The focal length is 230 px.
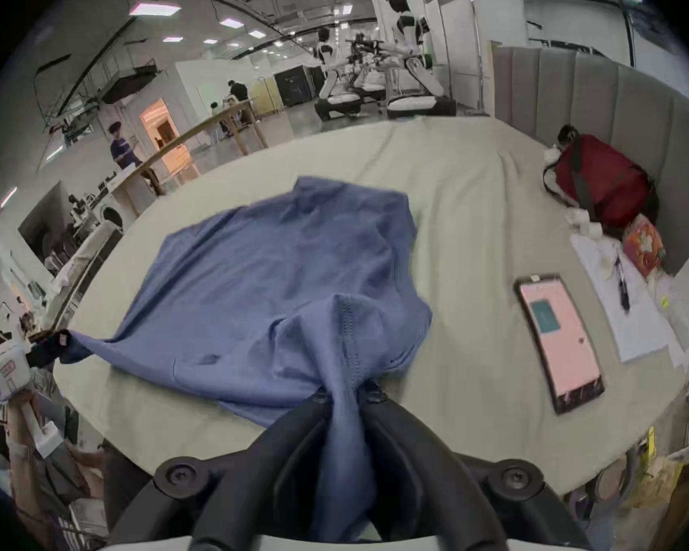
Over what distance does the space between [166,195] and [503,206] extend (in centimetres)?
157.5

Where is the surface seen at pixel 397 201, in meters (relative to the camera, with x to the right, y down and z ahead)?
(0.082, -0.117, 0.344)

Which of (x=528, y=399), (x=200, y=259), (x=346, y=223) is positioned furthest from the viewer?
(x=200, y=259)

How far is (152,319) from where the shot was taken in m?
0.342

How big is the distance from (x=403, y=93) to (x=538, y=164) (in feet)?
14.768

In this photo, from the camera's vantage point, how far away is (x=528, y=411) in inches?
5.67

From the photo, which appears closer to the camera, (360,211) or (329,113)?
(360,211)

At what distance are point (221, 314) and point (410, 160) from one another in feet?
1.703

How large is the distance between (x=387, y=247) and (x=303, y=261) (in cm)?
12.5

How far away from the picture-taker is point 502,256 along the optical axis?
0.265 metres

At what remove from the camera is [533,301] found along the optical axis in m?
0.209

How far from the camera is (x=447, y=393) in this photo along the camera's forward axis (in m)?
0.183

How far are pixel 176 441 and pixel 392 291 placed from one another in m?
0.345

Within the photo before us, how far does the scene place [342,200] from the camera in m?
0.378

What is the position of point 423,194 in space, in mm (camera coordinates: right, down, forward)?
(144, -151, 395)

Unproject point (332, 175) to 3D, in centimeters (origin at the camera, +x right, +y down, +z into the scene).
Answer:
(-3.0, -24.4, 53.2)

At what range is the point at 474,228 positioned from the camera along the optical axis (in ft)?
1.020

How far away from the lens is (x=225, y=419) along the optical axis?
0.681ft

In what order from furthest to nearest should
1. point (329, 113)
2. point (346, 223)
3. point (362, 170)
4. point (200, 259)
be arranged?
point (329, 113)
point (362, 170)
point (200, 259)
point (346, 223)

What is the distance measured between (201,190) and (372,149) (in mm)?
702

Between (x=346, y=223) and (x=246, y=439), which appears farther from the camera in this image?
(x=346, y=223)

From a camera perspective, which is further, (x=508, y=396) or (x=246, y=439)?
(x=246, y=439)

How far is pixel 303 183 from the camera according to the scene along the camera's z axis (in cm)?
42.8
